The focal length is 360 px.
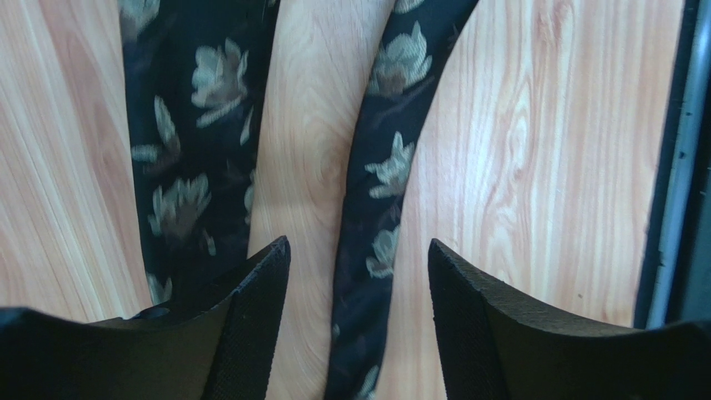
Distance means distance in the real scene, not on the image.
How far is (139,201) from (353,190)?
0.316 ft

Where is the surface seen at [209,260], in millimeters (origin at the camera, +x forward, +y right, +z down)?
(168, -71, 26)

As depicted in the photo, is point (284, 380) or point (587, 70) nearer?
point (587, 70)

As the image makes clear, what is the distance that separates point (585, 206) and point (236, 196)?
0.175 metres

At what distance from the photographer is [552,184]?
0.182m

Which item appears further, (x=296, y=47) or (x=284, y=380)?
(x=284, y=380)

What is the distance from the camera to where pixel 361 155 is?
6.46 inches

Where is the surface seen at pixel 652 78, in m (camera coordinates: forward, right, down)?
(0.170, 0.139, -0.060)

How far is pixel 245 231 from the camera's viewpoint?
0.563ft

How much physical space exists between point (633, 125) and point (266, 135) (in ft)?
0.584

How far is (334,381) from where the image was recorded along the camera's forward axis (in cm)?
20.6

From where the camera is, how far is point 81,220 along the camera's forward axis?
16.8cm

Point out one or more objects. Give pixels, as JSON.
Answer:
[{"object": "tie", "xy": [385, 167]}]

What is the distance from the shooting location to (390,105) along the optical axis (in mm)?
158

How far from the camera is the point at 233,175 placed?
6.27 inches

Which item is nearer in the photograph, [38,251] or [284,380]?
[38,251]

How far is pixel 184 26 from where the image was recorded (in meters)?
0.135
